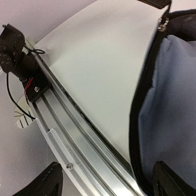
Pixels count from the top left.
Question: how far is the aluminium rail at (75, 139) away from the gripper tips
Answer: 0.170 m

